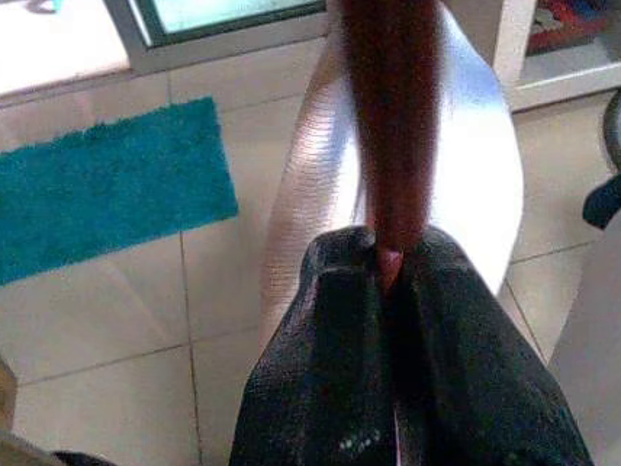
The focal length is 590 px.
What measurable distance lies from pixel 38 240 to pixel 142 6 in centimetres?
51.0

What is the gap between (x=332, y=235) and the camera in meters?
0.08

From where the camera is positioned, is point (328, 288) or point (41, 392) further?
point (41, 392)

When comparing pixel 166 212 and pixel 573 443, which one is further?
pixel 166 212

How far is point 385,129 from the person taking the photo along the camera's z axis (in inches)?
2.66

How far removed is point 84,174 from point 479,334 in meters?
1.20

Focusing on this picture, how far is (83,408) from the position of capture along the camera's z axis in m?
0.91

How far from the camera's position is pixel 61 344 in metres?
0.97

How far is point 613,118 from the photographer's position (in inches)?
39.90

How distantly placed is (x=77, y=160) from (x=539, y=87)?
2.950 ft

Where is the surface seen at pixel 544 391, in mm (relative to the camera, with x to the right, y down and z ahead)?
(25, 17, 63)

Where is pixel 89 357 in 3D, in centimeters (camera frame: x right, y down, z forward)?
(-34.9, 19.5, 94.9)

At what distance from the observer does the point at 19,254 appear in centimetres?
107.6

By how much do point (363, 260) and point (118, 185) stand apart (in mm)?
1129

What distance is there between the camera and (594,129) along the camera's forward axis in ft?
3.32

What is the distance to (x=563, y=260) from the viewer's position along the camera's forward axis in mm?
895

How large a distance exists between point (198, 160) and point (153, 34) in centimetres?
32.6

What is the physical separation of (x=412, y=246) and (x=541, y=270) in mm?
883

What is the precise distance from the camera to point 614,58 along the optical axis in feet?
3.28

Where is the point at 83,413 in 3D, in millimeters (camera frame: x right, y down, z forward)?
(-339, 267, 904)

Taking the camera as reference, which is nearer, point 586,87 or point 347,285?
point 347,285
